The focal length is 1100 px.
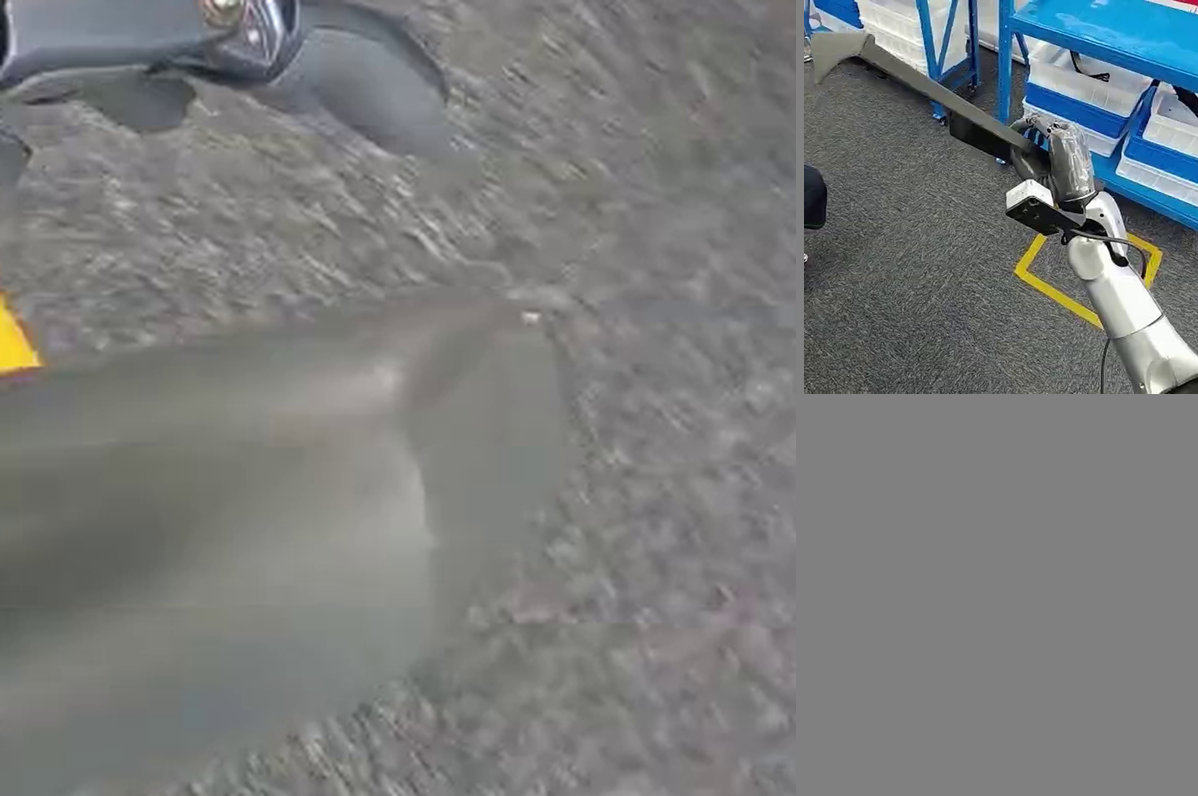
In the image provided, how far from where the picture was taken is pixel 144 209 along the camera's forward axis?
0.673m

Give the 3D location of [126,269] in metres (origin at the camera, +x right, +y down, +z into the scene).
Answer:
(-0.170, -0.081, 0.668)

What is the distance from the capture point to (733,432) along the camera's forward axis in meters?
0.720

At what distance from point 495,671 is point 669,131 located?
374 mm

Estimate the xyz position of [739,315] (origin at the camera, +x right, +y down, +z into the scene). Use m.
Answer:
(0.208, -0.053, 0.745)

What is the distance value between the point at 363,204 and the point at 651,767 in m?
0.374

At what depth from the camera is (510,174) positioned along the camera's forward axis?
74.2 cm

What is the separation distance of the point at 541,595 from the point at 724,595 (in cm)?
10.7

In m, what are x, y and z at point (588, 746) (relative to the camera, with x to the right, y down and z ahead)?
(0.104, 0.198, 0.660)

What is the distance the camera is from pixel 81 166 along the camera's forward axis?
66.9 cm

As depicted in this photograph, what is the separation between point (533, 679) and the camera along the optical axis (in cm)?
66.3

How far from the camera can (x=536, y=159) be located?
747mm

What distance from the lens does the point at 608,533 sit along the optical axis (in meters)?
0.694

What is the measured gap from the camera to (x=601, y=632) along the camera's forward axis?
0.679 meters

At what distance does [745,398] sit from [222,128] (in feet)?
1.198

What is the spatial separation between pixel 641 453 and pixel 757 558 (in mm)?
88

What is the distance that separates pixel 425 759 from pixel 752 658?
199 mm

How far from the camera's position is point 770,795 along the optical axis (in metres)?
0.671
